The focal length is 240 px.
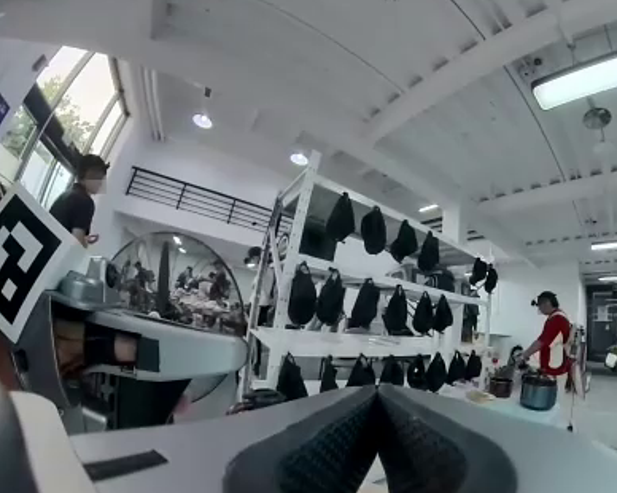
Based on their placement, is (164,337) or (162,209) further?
(162,209)

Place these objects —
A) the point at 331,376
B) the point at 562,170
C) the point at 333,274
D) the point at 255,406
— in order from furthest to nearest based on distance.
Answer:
the point at 562,170, the point at 333,274, the point at 331,376, the point at 255,406

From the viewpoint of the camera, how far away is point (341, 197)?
1.264 m

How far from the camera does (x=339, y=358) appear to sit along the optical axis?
3.932ft

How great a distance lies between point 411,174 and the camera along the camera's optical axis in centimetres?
230.5

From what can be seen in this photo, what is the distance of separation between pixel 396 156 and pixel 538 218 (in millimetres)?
2556

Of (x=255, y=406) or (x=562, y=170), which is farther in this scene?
(x=562, y=170)

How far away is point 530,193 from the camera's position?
209.7cm

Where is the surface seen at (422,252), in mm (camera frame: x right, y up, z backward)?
(761, -30, -1493)

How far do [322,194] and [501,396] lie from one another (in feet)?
6.597

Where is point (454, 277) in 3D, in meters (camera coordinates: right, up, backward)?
(1.316, -0.276, -1.900)

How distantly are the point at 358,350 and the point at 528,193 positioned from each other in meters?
2.871

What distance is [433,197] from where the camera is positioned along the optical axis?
258.8 cm

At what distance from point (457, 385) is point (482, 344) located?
0.552m

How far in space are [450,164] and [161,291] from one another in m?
2.800

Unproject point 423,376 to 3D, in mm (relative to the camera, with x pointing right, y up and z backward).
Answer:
(723, -866, -1314)

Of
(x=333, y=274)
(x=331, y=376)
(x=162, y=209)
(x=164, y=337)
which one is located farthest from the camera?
(x=162, y=209)

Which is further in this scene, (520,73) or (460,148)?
(460,148)

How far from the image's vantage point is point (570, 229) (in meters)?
2.389

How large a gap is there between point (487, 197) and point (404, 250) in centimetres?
232.5

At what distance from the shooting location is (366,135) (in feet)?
6.947

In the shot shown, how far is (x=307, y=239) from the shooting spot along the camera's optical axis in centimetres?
134.1

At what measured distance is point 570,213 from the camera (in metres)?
2.078
